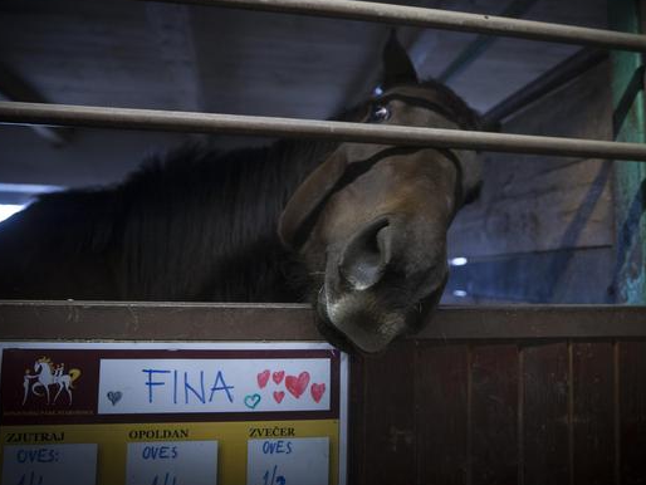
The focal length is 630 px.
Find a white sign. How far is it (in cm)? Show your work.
Location: (214, 386)
Edge pixels: (101, 386), (329, 383)
Span in the image = sqrt((329 - 101)^2 + (386 - 383)^2) = 228 px
Physical span: about 29.0 cm
Depth = focal length * physical span / span in the image = 630 * 29.0 / 228 = 80.1 cm
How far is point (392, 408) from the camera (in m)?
0.87
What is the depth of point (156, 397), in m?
0.79
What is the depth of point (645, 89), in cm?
107.4
